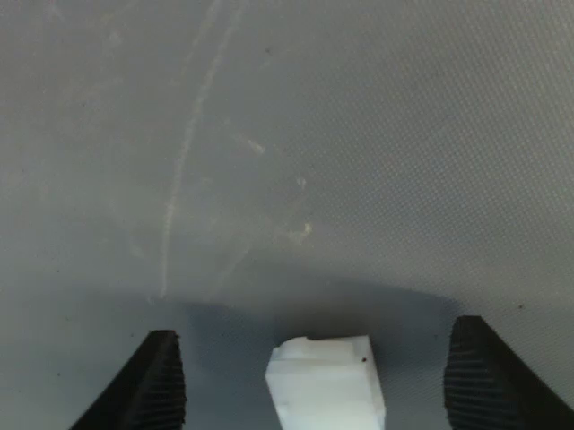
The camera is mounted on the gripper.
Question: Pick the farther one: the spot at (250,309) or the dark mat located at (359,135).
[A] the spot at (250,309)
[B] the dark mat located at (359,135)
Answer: A

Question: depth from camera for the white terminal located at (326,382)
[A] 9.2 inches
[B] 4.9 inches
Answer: B

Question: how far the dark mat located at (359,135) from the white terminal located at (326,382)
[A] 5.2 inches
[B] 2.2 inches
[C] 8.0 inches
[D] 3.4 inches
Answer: B

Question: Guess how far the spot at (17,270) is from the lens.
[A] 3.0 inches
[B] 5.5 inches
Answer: B

